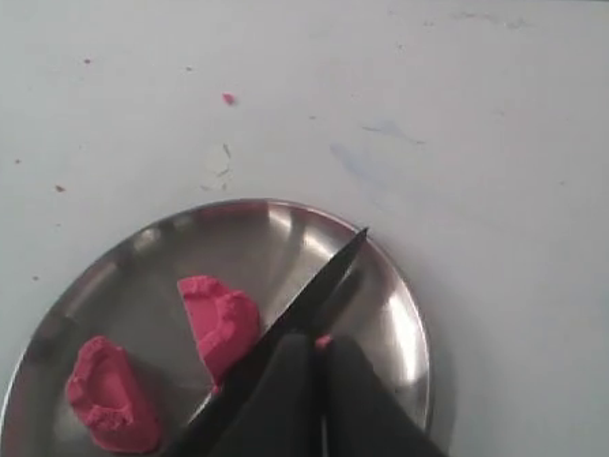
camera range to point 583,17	555 mm.
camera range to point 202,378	416 mm.
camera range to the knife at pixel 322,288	428 mm.
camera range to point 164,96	602 mm.
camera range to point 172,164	545 mm.
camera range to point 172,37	655 mm.
